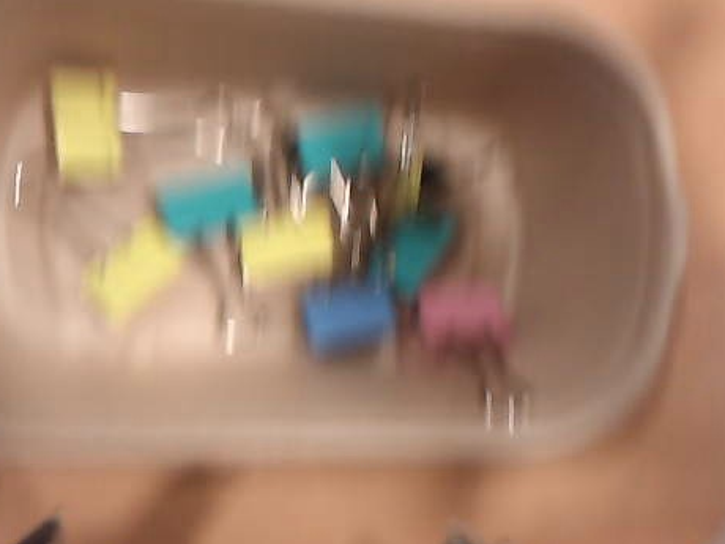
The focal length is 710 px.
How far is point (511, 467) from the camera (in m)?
0.22
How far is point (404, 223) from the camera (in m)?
0.20
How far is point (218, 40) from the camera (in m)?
0.18
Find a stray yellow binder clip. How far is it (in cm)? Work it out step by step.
Pixel: (84, 95)
Edges: (54, 126), (117, 122)
Span in pixels = sqrt((117 - 54)**2 + (126 - 122)**2) = 63 px
Physical span ~ 1.5 cm
Depth = focal length * physical span / span in pixels = 710 * 1.5 / 63 = 16.9 cm
